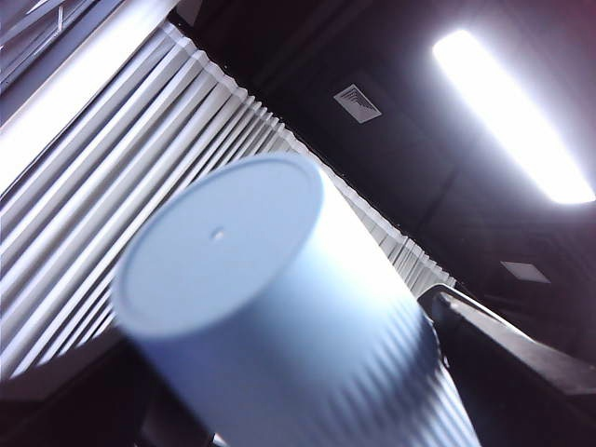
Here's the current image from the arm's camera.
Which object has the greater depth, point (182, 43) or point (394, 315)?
point (182, 43)
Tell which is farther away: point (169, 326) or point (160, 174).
point (160, 174)
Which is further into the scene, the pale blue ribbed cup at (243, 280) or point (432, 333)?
point (432, 333)
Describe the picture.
A tilted view shows a pale blue ribbed cup, base towards the camera, with white vertical blinds, a dark ceiling and a bright light behind it.
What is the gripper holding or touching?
A pale blue ribbed cup
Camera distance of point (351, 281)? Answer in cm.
9.6
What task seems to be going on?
Picking up or moving a cup
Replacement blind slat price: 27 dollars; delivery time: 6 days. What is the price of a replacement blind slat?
A replacement blind slat costs 27 dollars.
